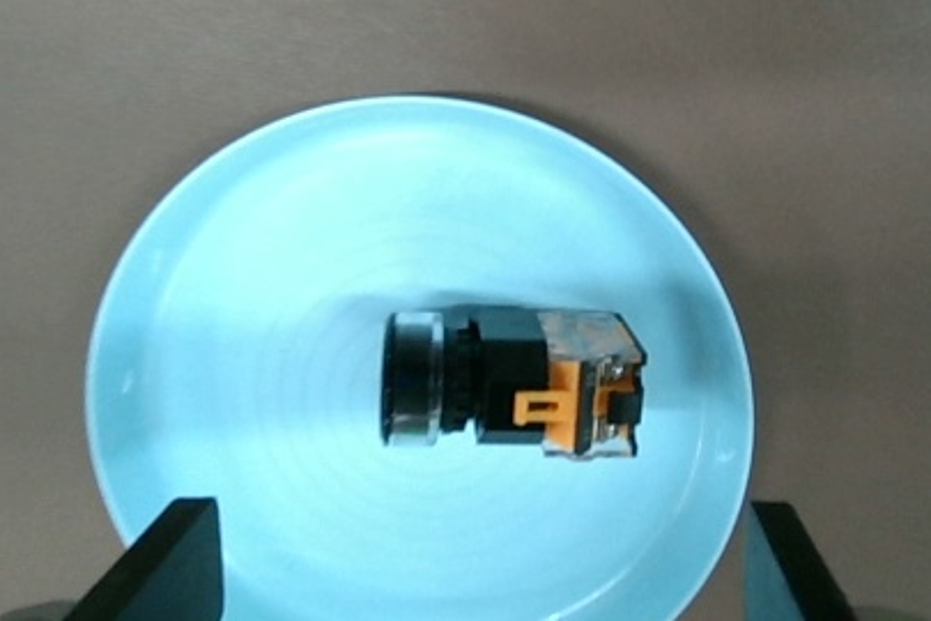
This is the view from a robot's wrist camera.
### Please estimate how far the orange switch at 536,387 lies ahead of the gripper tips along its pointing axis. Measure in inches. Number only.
2.3

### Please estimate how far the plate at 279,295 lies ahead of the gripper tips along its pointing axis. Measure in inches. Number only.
3.6

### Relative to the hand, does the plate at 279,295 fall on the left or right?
left

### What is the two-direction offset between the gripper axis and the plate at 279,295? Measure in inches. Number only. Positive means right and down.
(-2.5, -1.2)

